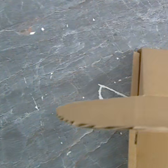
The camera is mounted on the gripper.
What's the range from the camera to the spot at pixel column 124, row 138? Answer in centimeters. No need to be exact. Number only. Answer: 29
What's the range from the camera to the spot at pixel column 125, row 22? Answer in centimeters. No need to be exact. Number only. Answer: 37
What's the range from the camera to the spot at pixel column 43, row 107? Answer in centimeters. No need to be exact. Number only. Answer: 33
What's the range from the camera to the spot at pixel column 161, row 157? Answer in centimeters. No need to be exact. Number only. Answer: 27
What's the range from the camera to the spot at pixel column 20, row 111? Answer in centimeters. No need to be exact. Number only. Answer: 33
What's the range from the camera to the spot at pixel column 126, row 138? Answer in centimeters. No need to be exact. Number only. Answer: 29
